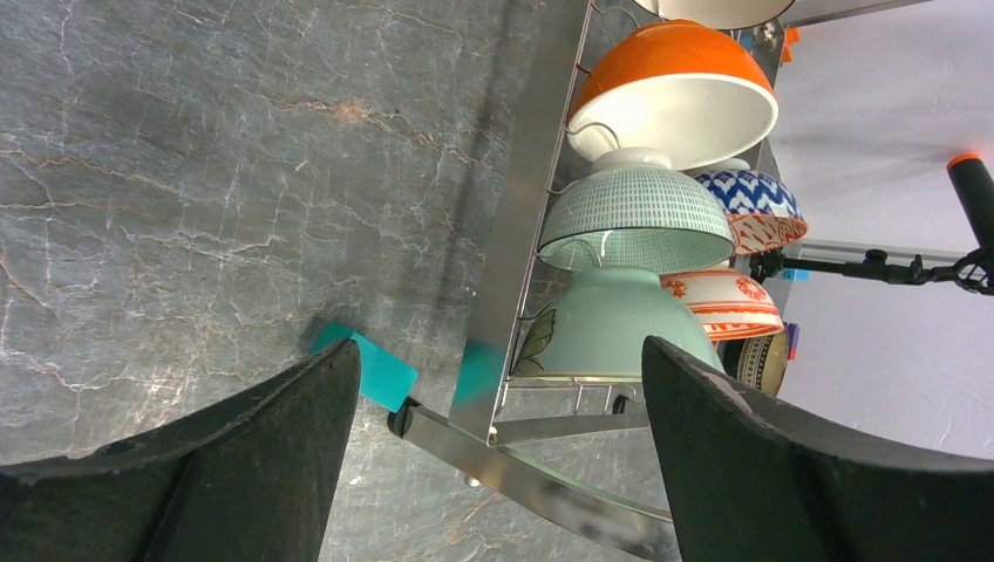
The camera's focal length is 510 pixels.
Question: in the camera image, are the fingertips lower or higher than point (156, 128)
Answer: In the camera image, the fingertips appear lower than point (156, 128).

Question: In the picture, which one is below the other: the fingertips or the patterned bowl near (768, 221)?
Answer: The fingertips appear below the patterned bowl near (768, 221) in the picture.

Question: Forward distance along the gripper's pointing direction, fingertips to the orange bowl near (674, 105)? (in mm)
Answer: Around 200 mm forward.

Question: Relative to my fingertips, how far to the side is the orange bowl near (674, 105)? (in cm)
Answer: Just about 10.8 cm to the right.

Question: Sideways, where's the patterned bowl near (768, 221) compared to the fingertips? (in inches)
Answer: That's 7.3 in to the right.

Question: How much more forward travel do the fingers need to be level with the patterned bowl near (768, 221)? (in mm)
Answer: Something like 170 mm.

